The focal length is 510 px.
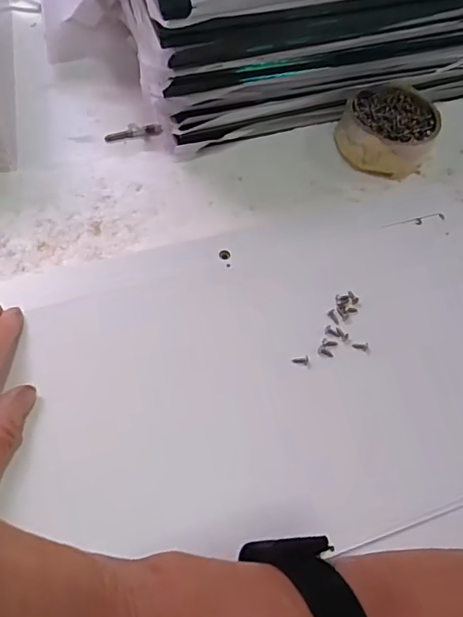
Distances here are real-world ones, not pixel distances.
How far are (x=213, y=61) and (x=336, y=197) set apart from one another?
158 millimetres

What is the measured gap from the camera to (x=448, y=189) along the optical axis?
0.463 meters

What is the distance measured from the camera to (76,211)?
16.13 inches

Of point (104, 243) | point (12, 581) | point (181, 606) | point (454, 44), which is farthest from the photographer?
point (454, 44)

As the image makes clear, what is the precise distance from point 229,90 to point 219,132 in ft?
0.137

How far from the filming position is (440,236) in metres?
0.411

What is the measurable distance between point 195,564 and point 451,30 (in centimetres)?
45.9

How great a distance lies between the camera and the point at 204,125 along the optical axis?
0.432 meters

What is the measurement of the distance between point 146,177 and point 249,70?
0.124m

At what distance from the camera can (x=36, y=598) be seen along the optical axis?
126mm

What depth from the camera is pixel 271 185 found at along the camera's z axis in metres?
0.443

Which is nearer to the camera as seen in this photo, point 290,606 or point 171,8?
point 290,606

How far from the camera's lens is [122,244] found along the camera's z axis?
0.401 meters

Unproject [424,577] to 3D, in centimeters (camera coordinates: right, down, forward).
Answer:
(7.8, 10.7, 21.4)

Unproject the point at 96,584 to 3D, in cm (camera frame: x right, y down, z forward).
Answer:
(-3.7, 7.5, 14.6)

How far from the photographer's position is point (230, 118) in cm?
43.9

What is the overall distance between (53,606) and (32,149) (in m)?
0.421

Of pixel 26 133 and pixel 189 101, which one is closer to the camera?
pixel 189 101

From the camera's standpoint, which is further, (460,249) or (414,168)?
(414,168)

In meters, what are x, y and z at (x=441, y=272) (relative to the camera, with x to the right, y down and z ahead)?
(0.168, -0.029, 0.402)

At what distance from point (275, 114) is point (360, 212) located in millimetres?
120

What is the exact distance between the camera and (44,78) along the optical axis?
1.706 ft

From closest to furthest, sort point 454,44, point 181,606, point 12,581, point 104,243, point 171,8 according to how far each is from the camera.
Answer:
point 12,581
point 181,606
point 171,8
point 104,243
point 454,44
